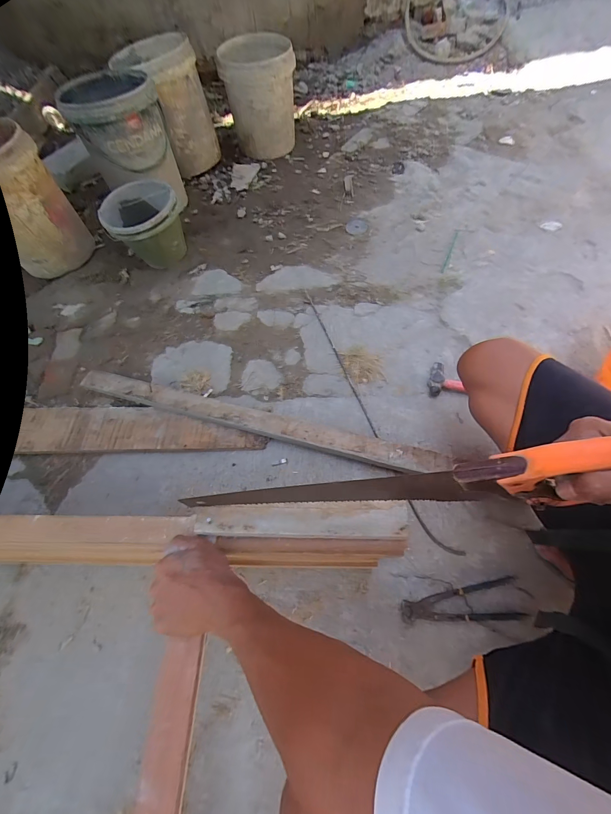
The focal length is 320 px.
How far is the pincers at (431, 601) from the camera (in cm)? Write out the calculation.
Opposite edges: (399, 606), (514, 581)
Real size ≈ 21.8 cm
Size in the image = sqrt((514 - 399)^2 + (606 - 581)^2) = 118 px
Distance = focal length * real size / size in the image = 320 * 21.8 / 118 = 59.1 cm
